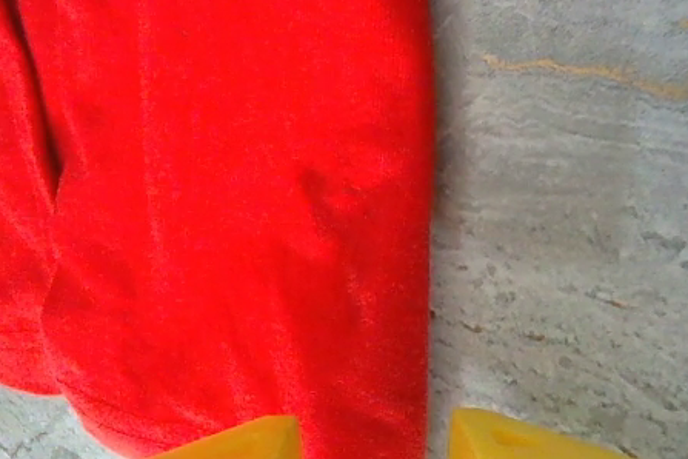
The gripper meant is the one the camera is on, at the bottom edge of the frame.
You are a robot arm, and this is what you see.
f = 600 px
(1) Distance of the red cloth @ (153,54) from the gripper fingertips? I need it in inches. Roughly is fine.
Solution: 3 in
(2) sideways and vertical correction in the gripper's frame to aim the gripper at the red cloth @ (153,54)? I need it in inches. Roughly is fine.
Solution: 2 in to the left, 2 in up
